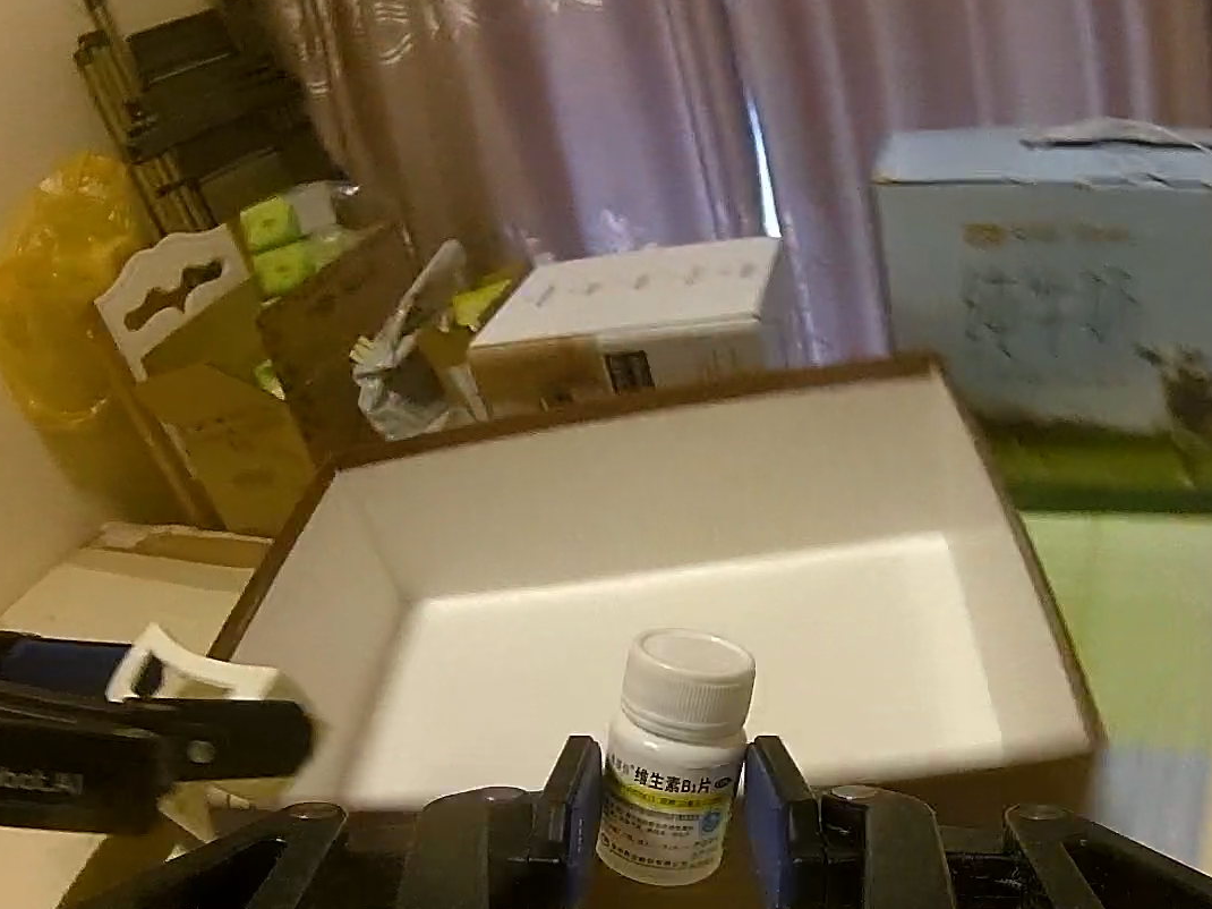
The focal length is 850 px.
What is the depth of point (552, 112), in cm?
141.1
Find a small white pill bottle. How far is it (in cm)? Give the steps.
Position in the image: (684, 703)
Edge pixels: (648, 883), (699, 632)
Span in pixels = √((699 − 648)² + (883 − 632)²) = 256 px
Physical span ≈ 4.3 cm
Distance from the camera = focal length × physical span / span in pixels = 850 × 4.3 / 256 = 14.3 cm
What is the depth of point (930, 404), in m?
0.415
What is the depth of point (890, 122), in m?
1.199
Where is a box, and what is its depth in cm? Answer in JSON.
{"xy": [1150, 309], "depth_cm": 36.5}
